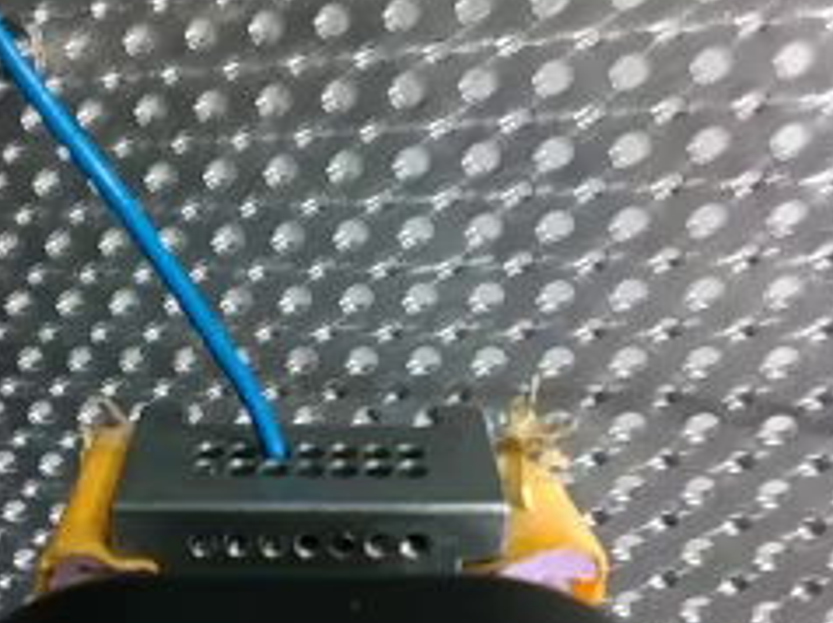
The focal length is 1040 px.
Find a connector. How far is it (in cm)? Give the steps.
Pixel: (302, 477)
Edges: (117, 490), (502, 490)
Apparent span = 502 - 117 = 385 px
Real span ~ 4.3 cm
Depth = focal length * real span / apparent span = 1040 * 4.3 / 385 = 11.6 cm
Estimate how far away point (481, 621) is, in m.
0.081
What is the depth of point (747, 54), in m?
0.270
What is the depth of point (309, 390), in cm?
34.1
